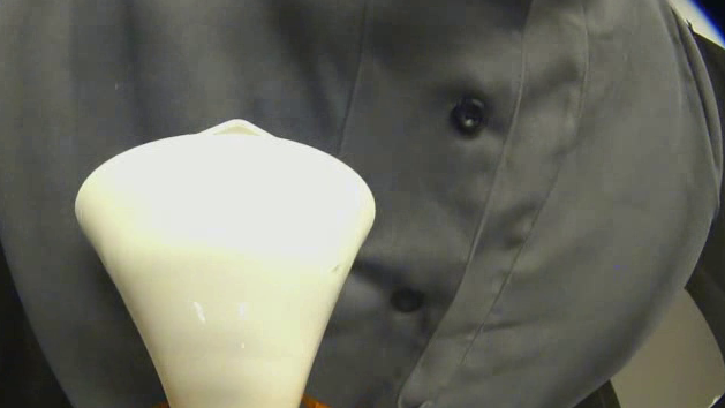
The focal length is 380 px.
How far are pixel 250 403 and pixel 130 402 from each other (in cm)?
13.6

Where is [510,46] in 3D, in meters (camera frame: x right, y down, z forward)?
(0.067, -0.074, 0.135)

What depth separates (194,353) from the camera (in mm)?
98

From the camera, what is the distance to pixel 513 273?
180 millimetres

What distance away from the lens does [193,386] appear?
9.6cm

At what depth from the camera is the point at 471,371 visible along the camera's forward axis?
206 millimetres

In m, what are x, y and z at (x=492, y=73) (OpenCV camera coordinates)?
(0.056, -0.059, 0.137)

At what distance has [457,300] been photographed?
17.7cm

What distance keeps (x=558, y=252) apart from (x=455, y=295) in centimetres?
6.5

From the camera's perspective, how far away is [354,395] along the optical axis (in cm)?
18.9

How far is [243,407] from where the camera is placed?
9.7 centimetres

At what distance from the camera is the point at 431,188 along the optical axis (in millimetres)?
154

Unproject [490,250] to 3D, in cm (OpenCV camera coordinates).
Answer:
(6.1, 2.2, 17.0)

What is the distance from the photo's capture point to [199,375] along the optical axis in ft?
0.32
